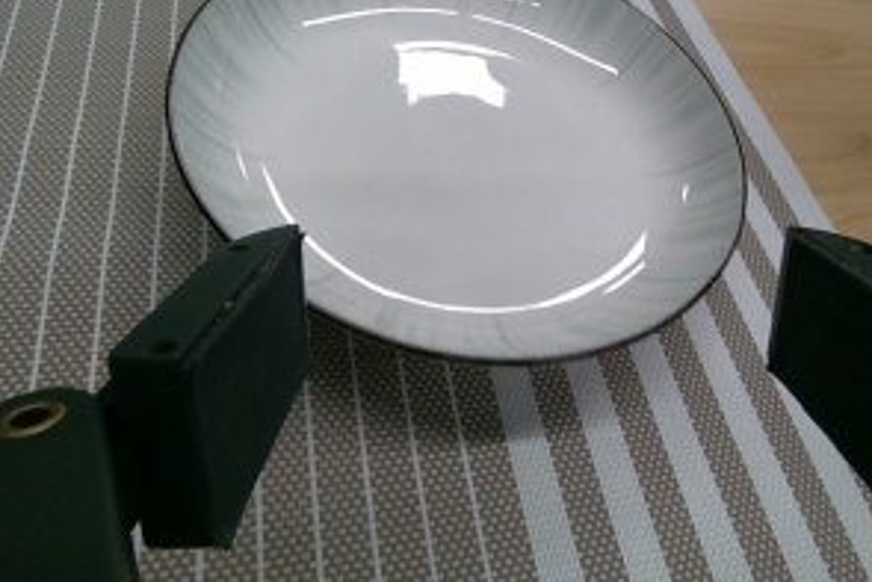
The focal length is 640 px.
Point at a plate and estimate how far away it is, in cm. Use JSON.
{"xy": [456, 140], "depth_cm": 23.1}
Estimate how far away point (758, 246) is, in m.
0.234
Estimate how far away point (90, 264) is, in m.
0.174
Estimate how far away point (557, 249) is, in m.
0.211
